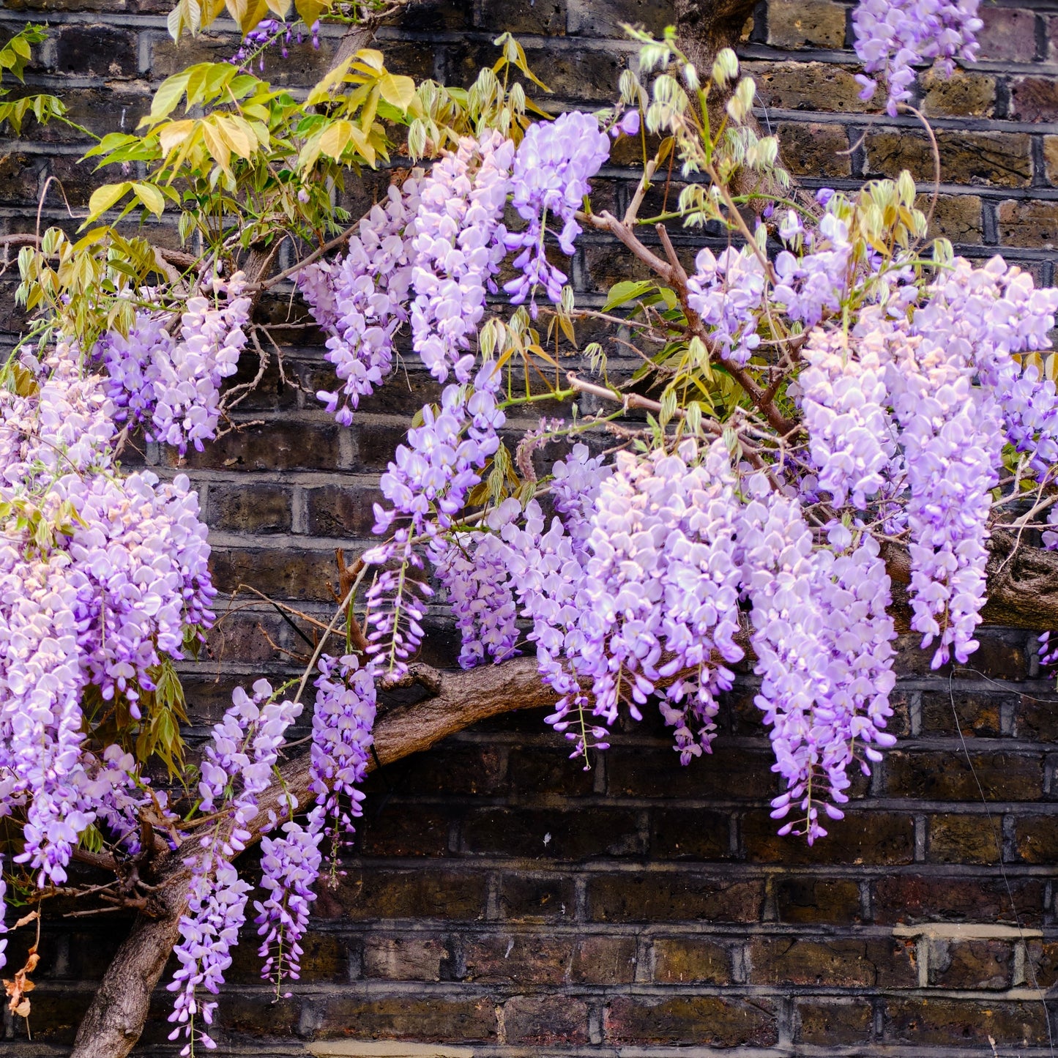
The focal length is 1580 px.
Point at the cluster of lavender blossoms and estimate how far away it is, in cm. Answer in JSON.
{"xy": [178, 366], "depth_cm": 177.4}
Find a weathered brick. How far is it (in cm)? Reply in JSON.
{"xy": [408, 1017], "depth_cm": 197.8}
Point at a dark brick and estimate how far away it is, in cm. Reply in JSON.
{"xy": [673, 898], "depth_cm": 201.2}
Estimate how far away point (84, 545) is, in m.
1.632
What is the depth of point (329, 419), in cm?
204.6
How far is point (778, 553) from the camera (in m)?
1.561
